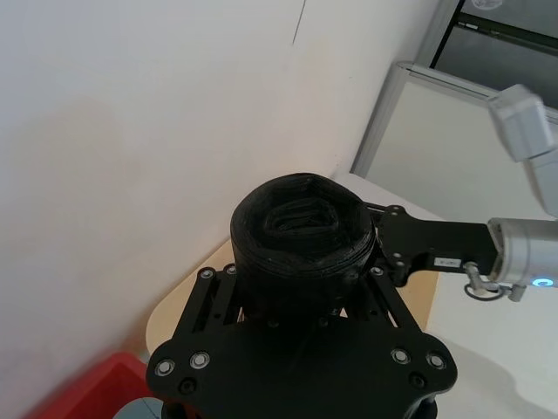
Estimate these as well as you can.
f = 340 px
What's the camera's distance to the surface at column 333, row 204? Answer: about 128 millimeters
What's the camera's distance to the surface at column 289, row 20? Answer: about 320 millimeters
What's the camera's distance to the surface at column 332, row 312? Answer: about 126 millimeters
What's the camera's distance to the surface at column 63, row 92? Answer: about 175 millimeters
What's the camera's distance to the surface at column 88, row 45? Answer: about 175 millimeters
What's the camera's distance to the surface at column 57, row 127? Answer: about 181 millimeters
